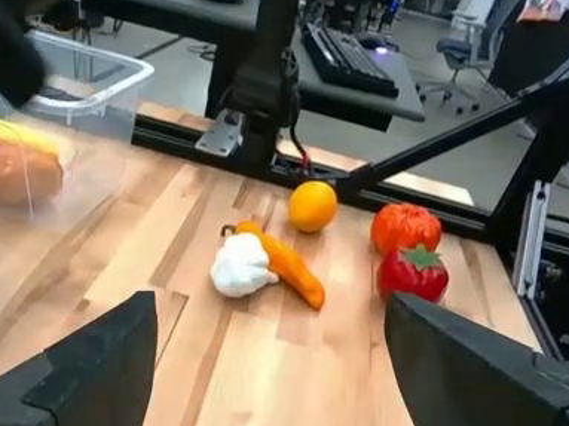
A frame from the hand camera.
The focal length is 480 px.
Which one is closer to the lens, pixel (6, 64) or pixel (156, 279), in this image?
Pixel (6, 64)
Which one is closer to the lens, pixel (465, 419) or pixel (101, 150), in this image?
Pixel (465, 419)
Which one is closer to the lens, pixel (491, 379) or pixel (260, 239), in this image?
Pixel (491, 379)
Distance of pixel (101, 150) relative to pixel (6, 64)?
Around 29.0 centimetres
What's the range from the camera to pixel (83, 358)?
Around 6.9 centimetres
